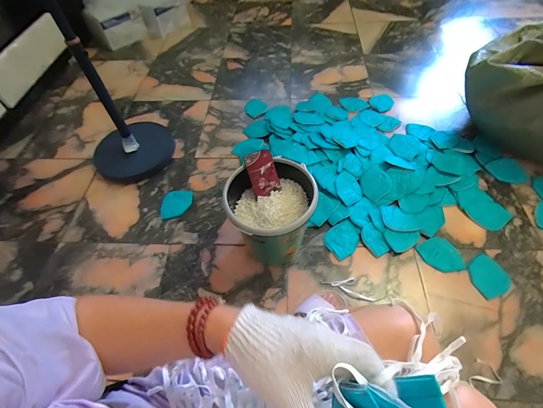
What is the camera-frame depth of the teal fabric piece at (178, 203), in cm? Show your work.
Edges: (161, 203), (191, 203)
Physical size across the view: about 11.7 cm
Size in pixels = 191 - 161 = 30 px
Focal length: about 290 px
Depth = focal length * physical size / size in pixels = 290 * 11.7 / 30 = 113.1 cm
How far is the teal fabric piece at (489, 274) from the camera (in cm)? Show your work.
Edges: (472, 258), (503, 294)
Physical size across the view: about 14.2 cm
Size in pixels = sqrt((503 - 472)^2 + (294 - 258)^2) = 48 px
Depth = focal length * physical size / size in pixels = 290 * 14.2 / 48 = 85.8 cm
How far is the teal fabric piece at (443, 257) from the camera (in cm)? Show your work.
Edges: (429, 238), (455, 272)
Physical size across the view: about 13.3 cm
Size in pixels = sqrt((455 - 429)^2 + (272 - 238)^2) = 43 px
Depth = focal length * physical size / size in pixels = 290 * 13.3 / 43 = 89.7 cm
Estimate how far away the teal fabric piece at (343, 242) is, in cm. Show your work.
Edges: (329, 251), (355, 227)
Physical size across the view: about 11.7 cm
Size in pixels = sqrt((355 - 329)^2 + (251 - 227)^2) = 35 px
Depth = focal length * physical size / size in pixels = 290 * 11.7 / 35 = 96.9 cm
